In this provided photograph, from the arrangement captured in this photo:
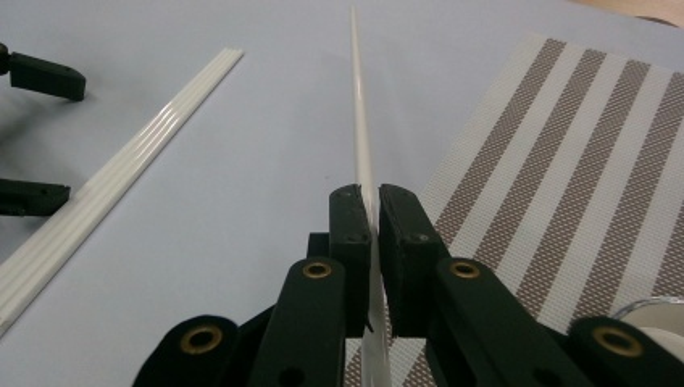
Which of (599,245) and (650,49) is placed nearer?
(599,245)

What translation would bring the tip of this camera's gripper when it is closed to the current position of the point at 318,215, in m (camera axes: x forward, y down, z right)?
(0.072, 0.005, -0.021)

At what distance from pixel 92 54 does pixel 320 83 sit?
0.199 meters

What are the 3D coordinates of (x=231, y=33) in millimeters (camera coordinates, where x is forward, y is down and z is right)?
(268, -123, -84)

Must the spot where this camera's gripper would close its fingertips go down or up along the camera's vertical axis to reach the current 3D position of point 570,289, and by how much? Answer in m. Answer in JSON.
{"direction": "down", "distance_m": 0.035}

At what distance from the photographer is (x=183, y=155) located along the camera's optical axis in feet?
0.712

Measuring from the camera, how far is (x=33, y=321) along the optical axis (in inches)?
7.06

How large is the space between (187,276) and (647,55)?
28.5cm

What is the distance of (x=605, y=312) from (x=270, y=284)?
0.147 meters

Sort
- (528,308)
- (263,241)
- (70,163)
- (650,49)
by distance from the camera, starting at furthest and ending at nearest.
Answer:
(70,163), (650,49), (263,241), (528,308)

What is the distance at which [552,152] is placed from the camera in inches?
7.17

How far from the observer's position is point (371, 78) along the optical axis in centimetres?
22.5

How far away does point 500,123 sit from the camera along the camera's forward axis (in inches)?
7.69

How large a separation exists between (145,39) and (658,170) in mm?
350

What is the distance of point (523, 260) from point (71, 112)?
306 millimetres

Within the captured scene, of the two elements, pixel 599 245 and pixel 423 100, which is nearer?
pixel 599 245

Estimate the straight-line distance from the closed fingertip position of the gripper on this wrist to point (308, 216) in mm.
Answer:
77

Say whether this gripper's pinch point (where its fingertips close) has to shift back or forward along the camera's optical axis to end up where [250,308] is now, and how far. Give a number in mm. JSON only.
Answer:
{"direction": "forward", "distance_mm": 54}

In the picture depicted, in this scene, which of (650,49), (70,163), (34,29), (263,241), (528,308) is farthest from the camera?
(34,29)

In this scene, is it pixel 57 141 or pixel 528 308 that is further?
pixel 57 141

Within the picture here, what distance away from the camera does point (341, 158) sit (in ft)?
0.653

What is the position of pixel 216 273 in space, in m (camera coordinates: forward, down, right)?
(0.177, 0.041, -0.063)

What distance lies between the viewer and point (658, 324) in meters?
0.134

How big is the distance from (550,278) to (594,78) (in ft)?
0.413

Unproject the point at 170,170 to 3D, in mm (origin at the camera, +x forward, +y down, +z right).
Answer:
(213, -14, -104)

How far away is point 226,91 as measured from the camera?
0.238 meters

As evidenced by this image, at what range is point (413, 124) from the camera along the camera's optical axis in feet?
0.666
